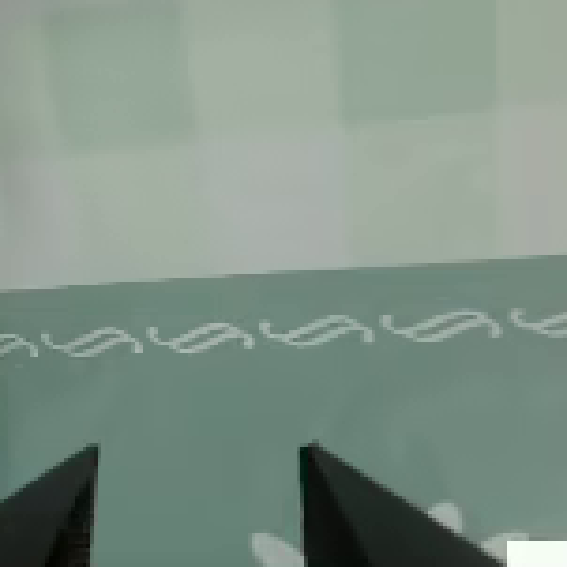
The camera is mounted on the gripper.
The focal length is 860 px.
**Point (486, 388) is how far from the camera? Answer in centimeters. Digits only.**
26.5

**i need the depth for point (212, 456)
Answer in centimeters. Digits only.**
28.5

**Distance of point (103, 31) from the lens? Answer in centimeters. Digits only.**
24.1

